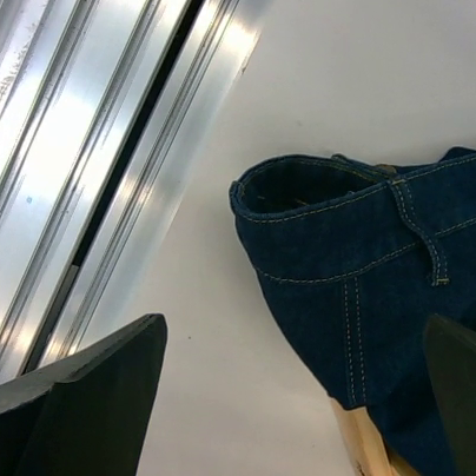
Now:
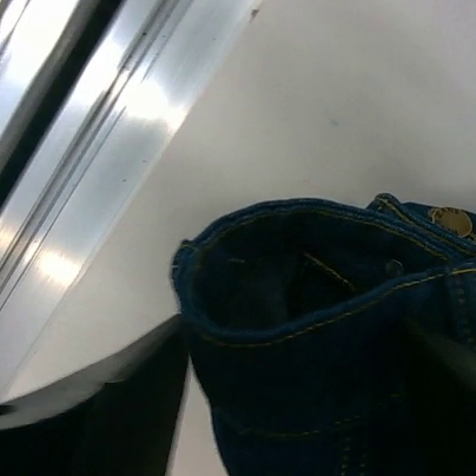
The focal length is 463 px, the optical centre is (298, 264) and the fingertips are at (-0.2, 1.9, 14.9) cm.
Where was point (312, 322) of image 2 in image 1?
[307, 210]
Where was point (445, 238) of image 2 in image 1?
[375, 171]
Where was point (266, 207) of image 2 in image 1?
[271, 161]
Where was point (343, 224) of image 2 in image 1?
[314, 169]
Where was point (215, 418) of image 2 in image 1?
[259, 273]
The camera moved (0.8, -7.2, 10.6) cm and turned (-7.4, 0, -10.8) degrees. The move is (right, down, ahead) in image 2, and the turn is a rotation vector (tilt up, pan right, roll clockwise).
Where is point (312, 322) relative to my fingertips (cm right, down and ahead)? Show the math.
Same point in image 1: (307, 210)
Lens distortion: small
Without the rotation = (307, 210) rotated by (7.4, 0, 10.8) degrees = (323, 151)
Disparity in y = 151 - 322 = -171 px
Pixels from centre = 151 - 264 = -113 px
Depth = (focal length * move down - pixels from centre * move ahead) / disparity = (463 * (-7.2) - (-113) * 10.6) / (-171) = (-3333.6 - (-1197.8)) / (-171) = -2135.8 / (-171) = 12.5 cm
Right of the camera = (x - centre x) * depth / focal length = (312 - 298) * 12.5 / 463 = 0.4 cm
Down from the camera = (y - centre y) * depth / focal length = (322 - 264) * 12.5 / 463 = 1.6 cm
Offset = (right, down, depth) - fingertips = (0.4, 1.6, 12.5) - (-0.2, 1.9, 14.9) = (0.6, -0.3, -2.4) cm
Would the fingertips close on that exact spot? no
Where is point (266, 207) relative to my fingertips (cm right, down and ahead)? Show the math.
Same point in image 1: (271, 161)
Lens distortion: small
Without the rotation = (271, 161) rotated by (7.4, 0, 10.8) degrees = (296, 93)
Disparity in y = 93 - 207 = -114 px
Pixels from centre = 93 - 264 = -171 px
Depth = (focal length * move down - pixels from centre * move ahead) / disparity = (463 * (-7.2) - (-171) * 10.6) / (-114) = (-3333.6 - (-1812.6)) / (-114) = -1521 / (-114) = 13.3 cm
Right of the camera = (x - centre x) * depth / focal length = (266 - 298) * 13.3 / 463 = -0.9 cm
Down from the camera = (y - centre y) * depth / focal length = (207 - 264) * 13.3 / 463 = -1.6 cm
Offset = (right, down, depth) - fingertips = (-0.9, -1.6, 13.3) - (-0.2, 1.9, 14.9) = (-0.7, -3.5, -1.6) cm
Would the fingertips close on that exact spot? no
